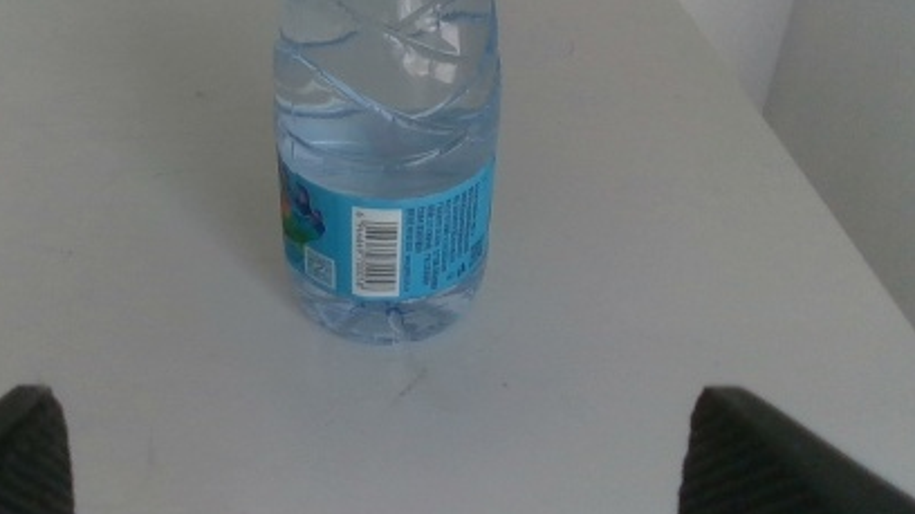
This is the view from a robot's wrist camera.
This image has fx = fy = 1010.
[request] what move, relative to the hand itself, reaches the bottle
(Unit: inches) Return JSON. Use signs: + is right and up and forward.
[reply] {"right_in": 0.3, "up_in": 0.5, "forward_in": 6.0}
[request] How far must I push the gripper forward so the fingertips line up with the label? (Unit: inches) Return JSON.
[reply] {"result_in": 6.4}
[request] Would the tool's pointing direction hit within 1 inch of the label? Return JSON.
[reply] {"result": false}
